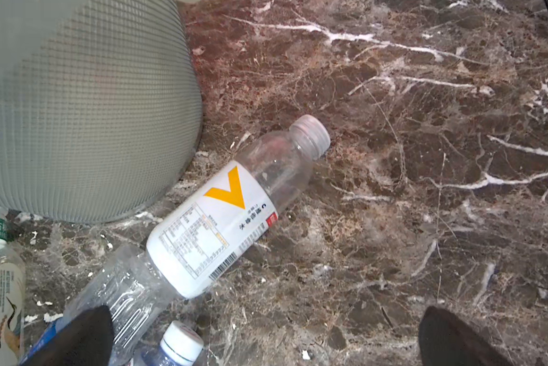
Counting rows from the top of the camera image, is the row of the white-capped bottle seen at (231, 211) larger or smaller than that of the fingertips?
smaller
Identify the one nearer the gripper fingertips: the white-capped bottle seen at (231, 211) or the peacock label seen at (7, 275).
the white-capped bottle
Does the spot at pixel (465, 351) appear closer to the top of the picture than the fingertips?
no
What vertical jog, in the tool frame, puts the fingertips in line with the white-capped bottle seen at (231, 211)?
75 mm down
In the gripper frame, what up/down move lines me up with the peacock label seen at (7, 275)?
135 mm down
